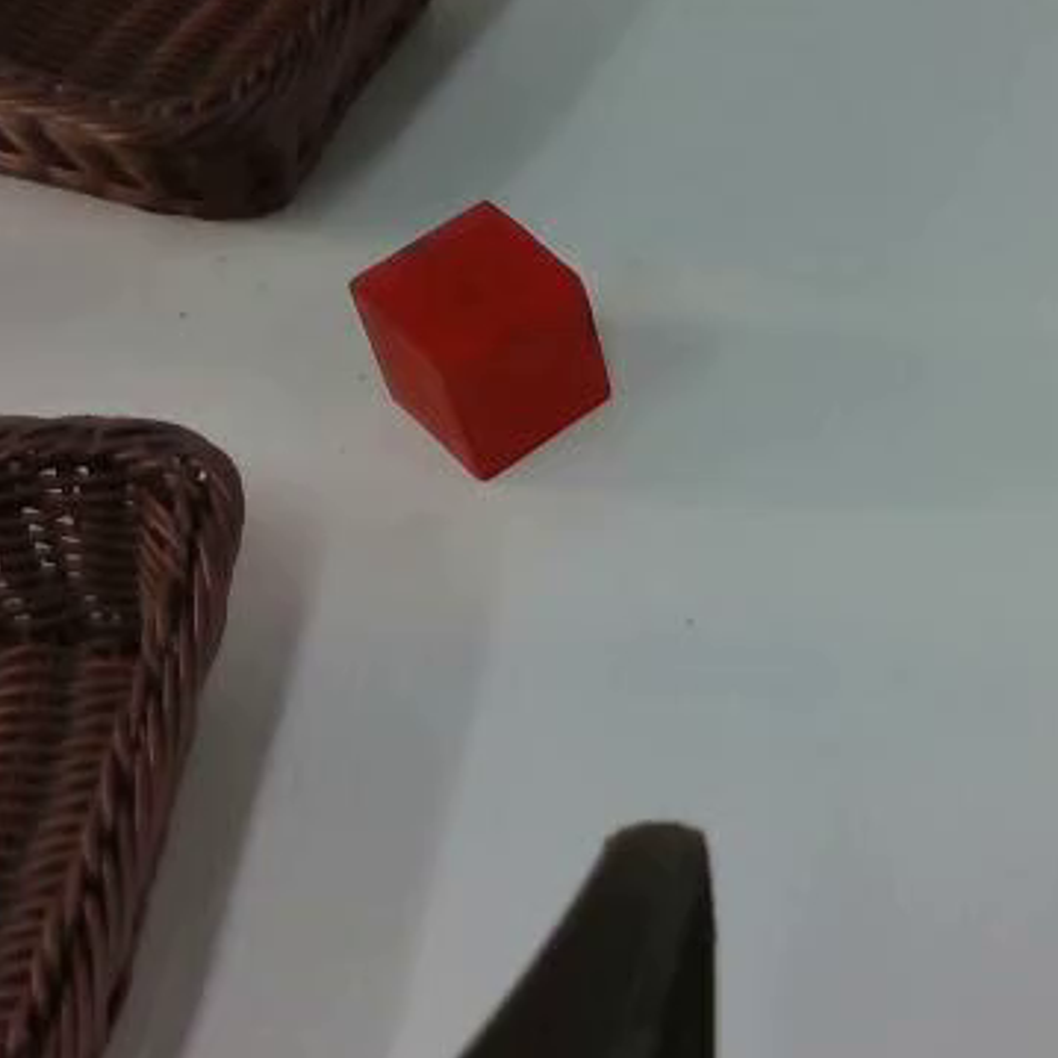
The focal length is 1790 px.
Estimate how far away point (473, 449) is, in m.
0.50
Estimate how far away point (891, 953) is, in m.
0.41
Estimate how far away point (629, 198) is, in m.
0.58
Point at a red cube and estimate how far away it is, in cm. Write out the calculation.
Location: (475, 316)
Endpoints: (426, 235), (547, 441)
Size in the image = sqrt((547 - 426)**2 + (441 - 235)**2) = 239 px
Physical size ~ 6.7 cm
Depth = focal length * physical size / size in the image = 1790 * 6.7 / 239 = 50.2 cm
